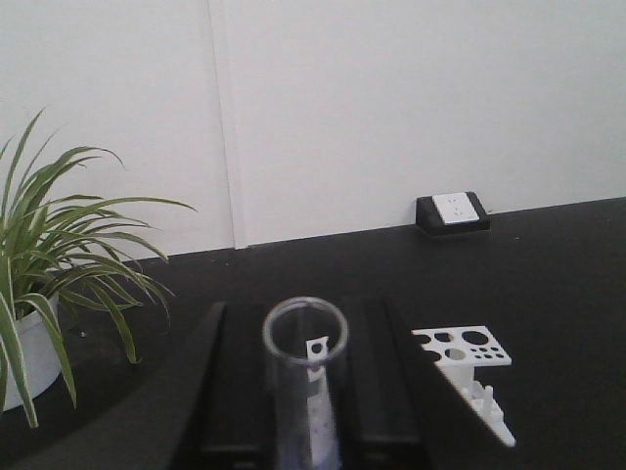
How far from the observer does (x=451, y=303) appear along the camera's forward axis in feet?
2.73

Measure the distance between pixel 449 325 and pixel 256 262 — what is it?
0.42m

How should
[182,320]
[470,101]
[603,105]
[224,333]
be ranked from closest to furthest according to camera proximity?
1. [224,333]
2. [182,320]
3. [470,101]
4. [603,105]

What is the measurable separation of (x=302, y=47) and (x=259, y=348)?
97.1 centimetres

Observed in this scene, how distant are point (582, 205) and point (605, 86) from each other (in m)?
0.29

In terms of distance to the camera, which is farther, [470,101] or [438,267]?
[470,101]

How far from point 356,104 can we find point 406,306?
1.523ft

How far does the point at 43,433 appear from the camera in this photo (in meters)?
0.60

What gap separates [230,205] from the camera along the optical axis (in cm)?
106.8

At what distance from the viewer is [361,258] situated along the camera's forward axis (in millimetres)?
1015

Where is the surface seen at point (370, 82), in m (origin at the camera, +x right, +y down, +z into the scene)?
(0.147, -0.285, 1.047)

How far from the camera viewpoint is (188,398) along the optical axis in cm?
7.7

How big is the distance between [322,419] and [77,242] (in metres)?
0.69

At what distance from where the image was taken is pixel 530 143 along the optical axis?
3.879ft

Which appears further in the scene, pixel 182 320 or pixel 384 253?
pixel 384 253

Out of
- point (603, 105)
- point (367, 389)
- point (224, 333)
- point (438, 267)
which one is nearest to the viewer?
point (367, 389)

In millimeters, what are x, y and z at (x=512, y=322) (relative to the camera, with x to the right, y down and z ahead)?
(334, 172, 773)

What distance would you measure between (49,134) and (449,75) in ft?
2.77

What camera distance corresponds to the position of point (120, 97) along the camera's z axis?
3.110 feet

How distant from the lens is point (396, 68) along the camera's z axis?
1.05 meters

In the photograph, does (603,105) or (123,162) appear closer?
(123,162)

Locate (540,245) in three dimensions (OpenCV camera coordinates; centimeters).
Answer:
(50.8, 6.6, 103.8)

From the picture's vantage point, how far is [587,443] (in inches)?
21.52
